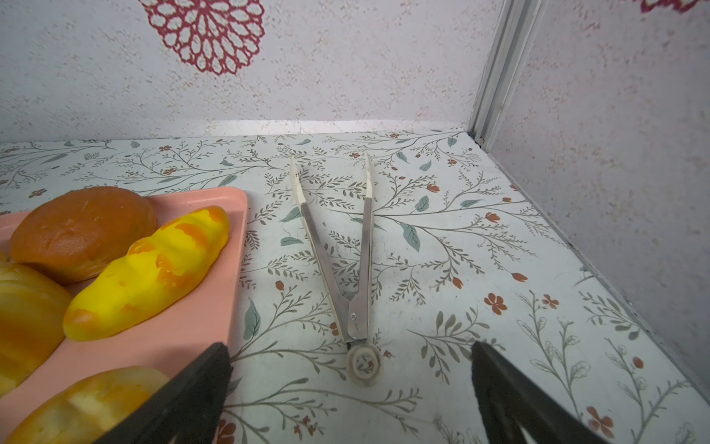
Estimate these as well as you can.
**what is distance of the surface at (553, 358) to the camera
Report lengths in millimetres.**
~173mm

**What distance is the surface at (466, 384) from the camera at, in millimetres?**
~162mm

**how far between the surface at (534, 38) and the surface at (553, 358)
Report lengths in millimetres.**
~406mm

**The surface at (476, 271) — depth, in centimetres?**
~22.6cm

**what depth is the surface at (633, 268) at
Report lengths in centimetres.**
~25.2cm

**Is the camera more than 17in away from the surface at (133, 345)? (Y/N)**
N

